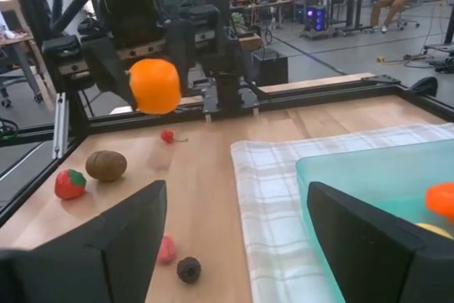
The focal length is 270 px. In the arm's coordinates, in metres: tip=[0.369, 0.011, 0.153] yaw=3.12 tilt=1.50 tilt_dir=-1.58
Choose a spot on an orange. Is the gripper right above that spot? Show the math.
Orange: pixel (154, 79)
Where the gripper would land: below the picture
Gap right in the picture: about -0.063 m
Gap up in the picture: about 0.160 m
Picture right, in the arm's axes = (cos(yaw), sin(yaw)) = (cos(3.12), sin(3.12)) = (-1.000, 0.022)
Picture up, in the arm's axes = (-sin(yaw), cos(yaw)) = (-0.022, -1.000)
Move = gap right * picture right + gap up * picture up = -0.063 * (-1.000, 0.022) + 0.160 * (-0.022, -1.000) = (0.059, -0.161) m
Target = tip + move = (0.369, 0.011) + (0.059, -0.161) = (0.428, -0.150) m
Distance to move = sqrt(0.059^2 + (-0.161)^2) = 0.171 m
Lined up (within 0.02 m)? 0.171 >= 0.02, so no
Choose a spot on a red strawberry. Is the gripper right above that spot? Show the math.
Red strawberry: pixel (69, 185)
Where the gripper would land: below the picture
Gap right in the picture: about -0.248 m
Gap up in the picture: about 0.253 m
Picture right, in the arm's axes = (cos(yaw), sin(yaw)) = (cos(3.12), sin(3.12)) = (-1.000, 0.022)
Picture up, in the arm's axes = (-sin(yaw), cos(yaw)) = (-0.022, -1.000)
Move = gap right * picture right + gap up * picture up = -0.248 * (-1.000, 0.022) + 0.253 * (-0.022, -1.000) = (0.242, -0.258) m
Target = tip + move = (0.369, 0.011) + (0.242, -0.258) = (0.611, -0.247) m
Distance to move = sqrt(0.242^2 + (-0.258)^2) = 0.354 m
Lined up (within 0.02 m)? 0.354 >= 0.02, so no
